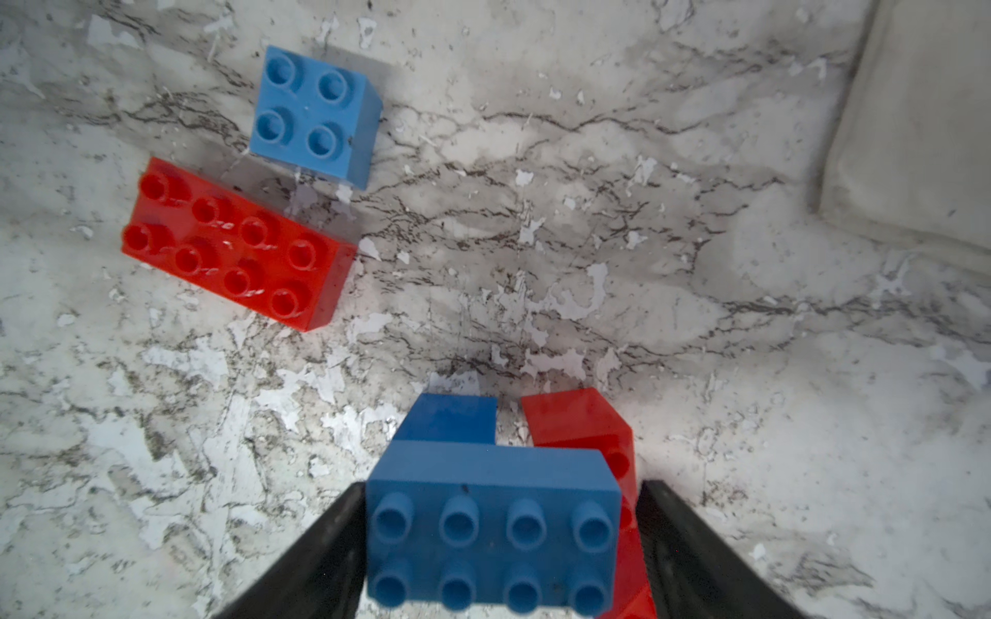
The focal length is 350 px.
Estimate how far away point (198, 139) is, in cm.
12.9
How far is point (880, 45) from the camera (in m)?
0.136
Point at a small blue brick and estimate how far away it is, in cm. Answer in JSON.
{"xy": [318, 110], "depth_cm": 11.2}
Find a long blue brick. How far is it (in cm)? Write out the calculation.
Location: (445, 418)
Edges: (405, 416), (495, 420)
Span in the image = sqrt((495 - 405)^2 + (420 - 416)^2) = 90 px
Physical span ≈ 3.0 cm
Depth = focal length * physical span / span in the image = 350 * 3.0 / 90 = 11.7 cm
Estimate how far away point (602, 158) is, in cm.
13.7
